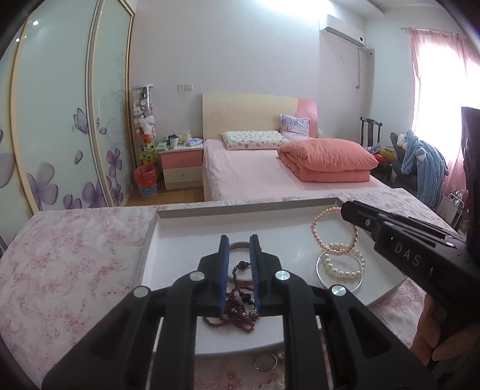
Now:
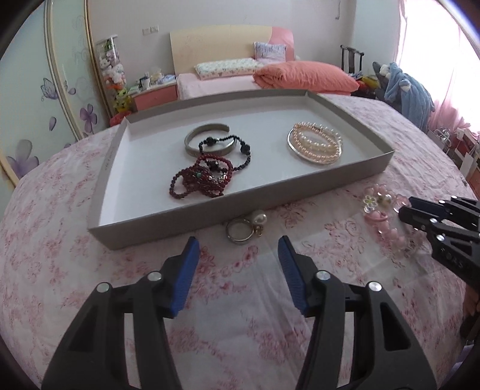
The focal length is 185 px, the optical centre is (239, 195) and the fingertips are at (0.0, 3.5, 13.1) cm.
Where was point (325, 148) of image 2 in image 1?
[348, 276]
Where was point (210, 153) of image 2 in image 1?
[243, 283]
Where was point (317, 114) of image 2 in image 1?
[342, 225]
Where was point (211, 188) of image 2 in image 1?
[243, 322]
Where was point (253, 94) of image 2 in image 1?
[282, 206]
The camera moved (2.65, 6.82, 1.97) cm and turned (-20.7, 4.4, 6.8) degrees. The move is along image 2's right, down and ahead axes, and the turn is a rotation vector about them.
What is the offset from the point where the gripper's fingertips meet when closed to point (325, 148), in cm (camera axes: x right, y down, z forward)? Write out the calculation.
In image 1: (348, 276)
Lens distortion: too large to triangulate
Depth ≈ 19.8 cm
Right of the camera ≈ 10.2 cm
Down from the camera ≈ -5.7 cm
Offset = (right, down, depth) - fingertips = (10.2, -5.7, 19.8) - (0.0, 3.5, 13.1) = (10.2, -9.2, 6.7) cm
Is that point where the fingertips would close? no
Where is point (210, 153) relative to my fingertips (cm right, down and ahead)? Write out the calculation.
In image 1: (243, 283)
Lens distortion: too large to triangulate
Depth ≈ 19.1 cm
Right of the camera ≈ -3.1 cm
Down from the camera ≈ -4.5 cm
Offset = (right, down, depth) - fingertips = (-3.1, -4.5, 19.1) - (0.0, 3.5, 13.1) = (-3.1, -8.0, 6.0) cm
Is that point where the fingertips would close? no
